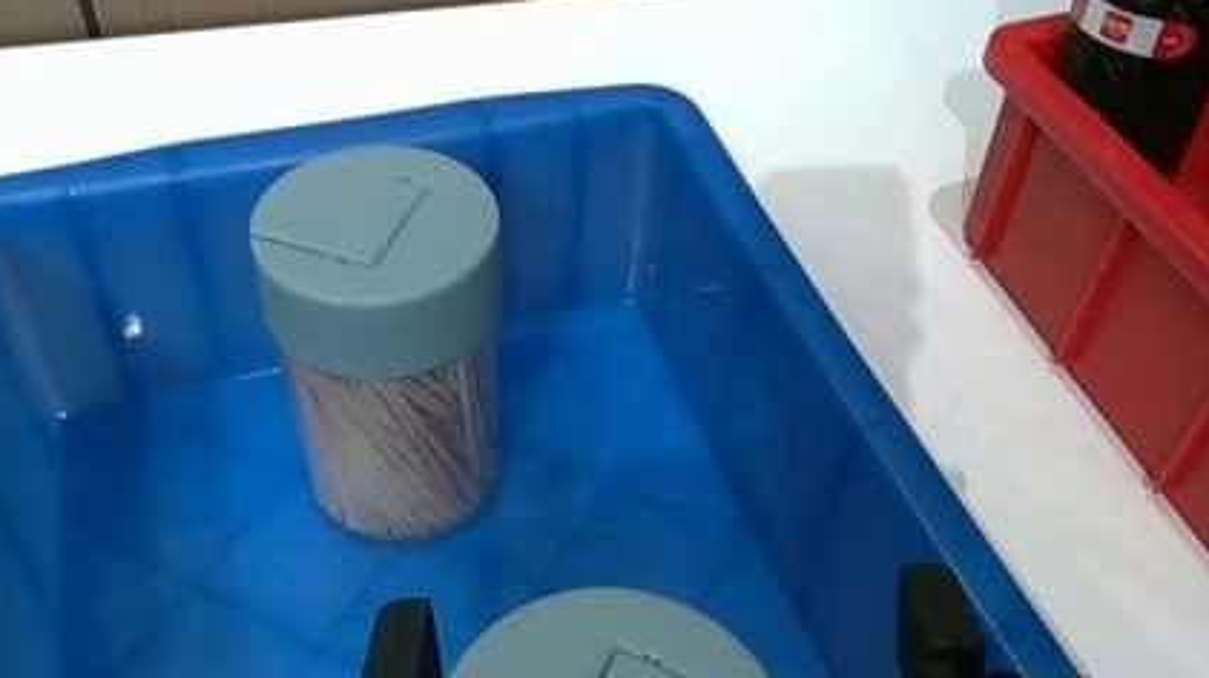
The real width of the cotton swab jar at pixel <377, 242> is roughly 0.041m.
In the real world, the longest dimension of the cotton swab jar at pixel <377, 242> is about 0.086m.
